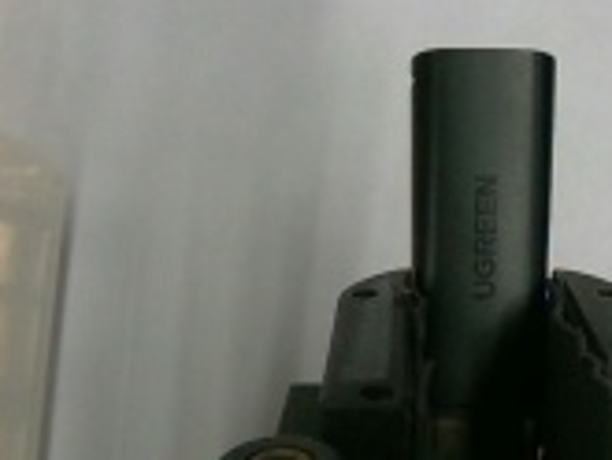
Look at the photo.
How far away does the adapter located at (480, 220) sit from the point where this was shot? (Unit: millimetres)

Roughly 90mm from the viewpoint.

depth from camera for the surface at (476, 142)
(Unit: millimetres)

90mm or so.

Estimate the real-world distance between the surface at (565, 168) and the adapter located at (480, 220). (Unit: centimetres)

~12.1cm

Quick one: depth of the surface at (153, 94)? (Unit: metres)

Depth: 0.223m.

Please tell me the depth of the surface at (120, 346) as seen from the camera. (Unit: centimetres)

Somewhere near 21.7cm.

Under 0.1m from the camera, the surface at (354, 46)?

No.

